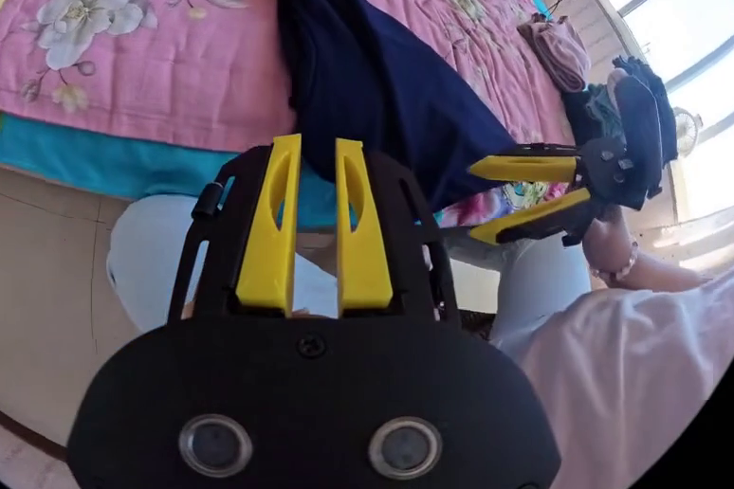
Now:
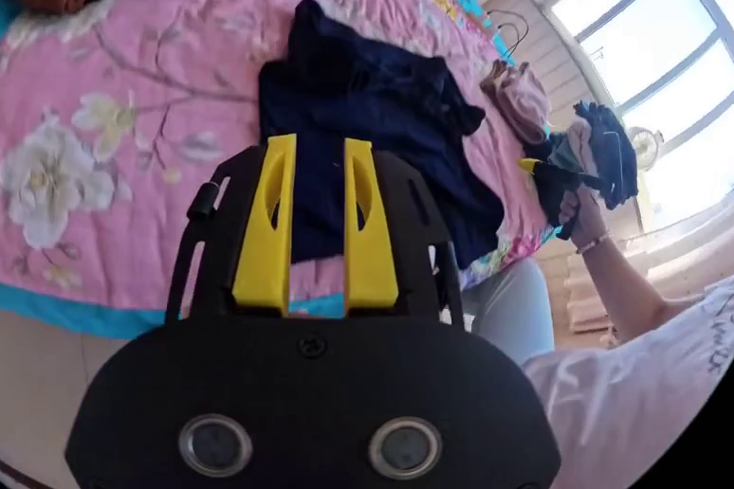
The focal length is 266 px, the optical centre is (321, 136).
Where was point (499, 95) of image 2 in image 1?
[536, 38]
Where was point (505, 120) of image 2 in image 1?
[543, 64]
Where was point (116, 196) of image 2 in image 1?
[142, 23]
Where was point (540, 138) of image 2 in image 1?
[578, 87]
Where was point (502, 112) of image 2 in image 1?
[539, 56]
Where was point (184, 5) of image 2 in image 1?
out of view
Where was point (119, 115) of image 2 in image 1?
out of view
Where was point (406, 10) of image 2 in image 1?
out of view
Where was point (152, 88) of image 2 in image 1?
out of view
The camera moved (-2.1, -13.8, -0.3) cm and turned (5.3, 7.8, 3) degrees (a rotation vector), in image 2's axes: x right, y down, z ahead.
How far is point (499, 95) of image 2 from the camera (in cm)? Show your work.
Same point in image 1: (536, 38)
Lens distortion: too large to triangulate
Estimated depth: about 74.5 cm
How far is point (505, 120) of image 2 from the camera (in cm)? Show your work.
Same point in image 1: (543, 64)
Lens distortion: too large to triangulate
Estimated depth: about 75.3 cm
